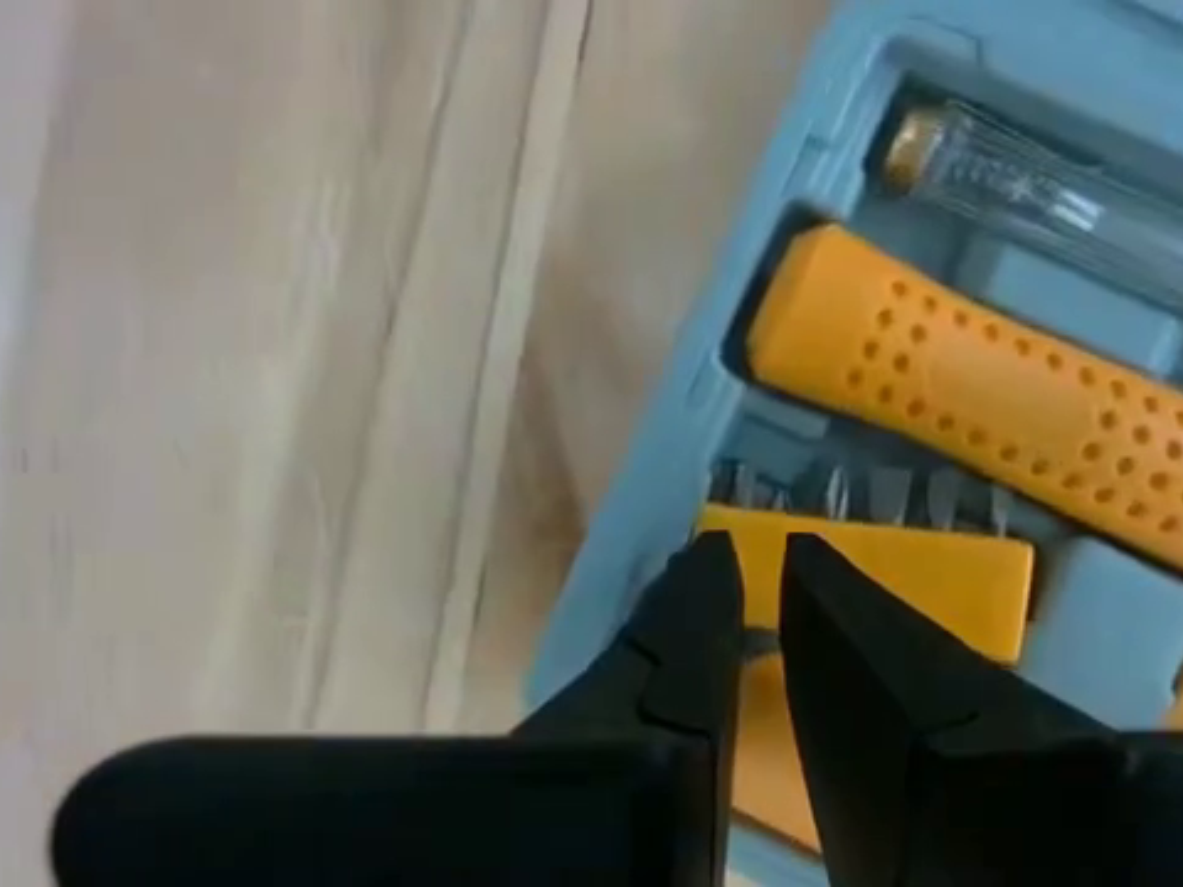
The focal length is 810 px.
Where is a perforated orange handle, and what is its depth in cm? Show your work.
Pixel: (873, 343)
Opposite edges: (1083, 521), (1149, 380)
Apparent size = √((1149 - 1083)² + (521 - 380)²) = 156 px
True size ≈ 2.1 cm
Distance from the camera = focal length · true size / apparent size = 810 · 2.1 / 156 = 10.9 cm
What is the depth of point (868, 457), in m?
0.120
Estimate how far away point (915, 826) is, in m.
0.060
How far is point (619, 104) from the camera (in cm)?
13.7
